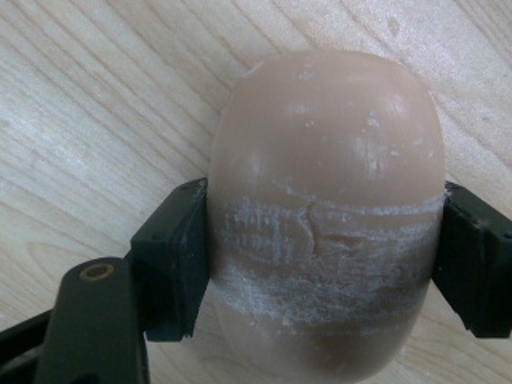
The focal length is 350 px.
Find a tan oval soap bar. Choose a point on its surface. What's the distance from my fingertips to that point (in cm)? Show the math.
Where the fingertips would meet: at (324, 212), depth ≈ 11.2 cm
Tan oval soap bar: at (327, 172), depth ≈ 6.7 cm
Ahead = object depth − fingertip depth = 6.7 − 11.2 = -4.5 cm
Right of the fingertips ≈ -0.3 cm
Down from the fingertips ≈ -1.0 cm
Straight-line distance = √(ahead² + right² + down²) = √((-4.5)² + (-0.3)² + (-1.0)²) = 4.6 cm
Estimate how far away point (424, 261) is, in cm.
7.9
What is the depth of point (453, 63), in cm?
9.0
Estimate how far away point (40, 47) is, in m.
0.087
